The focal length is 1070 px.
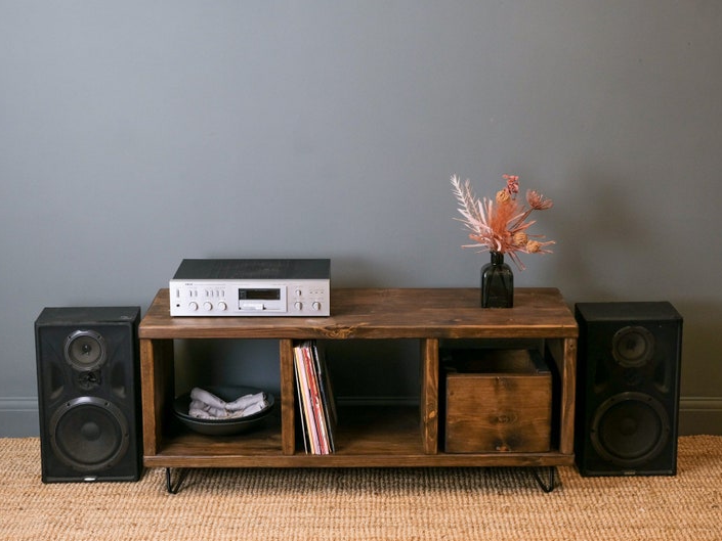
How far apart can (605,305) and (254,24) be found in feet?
3.88

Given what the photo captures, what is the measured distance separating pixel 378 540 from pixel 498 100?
1196mm

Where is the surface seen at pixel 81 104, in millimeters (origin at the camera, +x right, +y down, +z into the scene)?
(-752, -446, 2867)

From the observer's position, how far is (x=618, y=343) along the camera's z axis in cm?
271

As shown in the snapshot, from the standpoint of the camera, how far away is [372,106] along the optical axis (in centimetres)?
287

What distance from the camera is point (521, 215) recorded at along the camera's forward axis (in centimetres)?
278

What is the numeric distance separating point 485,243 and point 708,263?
27.2 inches

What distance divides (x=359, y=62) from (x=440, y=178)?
0.38 m

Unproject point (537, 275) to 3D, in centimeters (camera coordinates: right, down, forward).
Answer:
(49, 1, 298)

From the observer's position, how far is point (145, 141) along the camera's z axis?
2887 millimetres

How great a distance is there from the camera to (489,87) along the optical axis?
113 inches

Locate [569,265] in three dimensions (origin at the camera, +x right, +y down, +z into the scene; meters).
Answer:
(0.58, -0.01, 2.97)

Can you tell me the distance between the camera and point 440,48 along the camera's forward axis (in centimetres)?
284

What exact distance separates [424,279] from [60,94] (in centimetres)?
111

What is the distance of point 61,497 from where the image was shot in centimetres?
271

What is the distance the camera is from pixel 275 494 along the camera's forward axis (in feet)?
8.94

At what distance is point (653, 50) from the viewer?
2.85 metres

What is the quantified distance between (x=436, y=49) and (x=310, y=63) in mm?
337
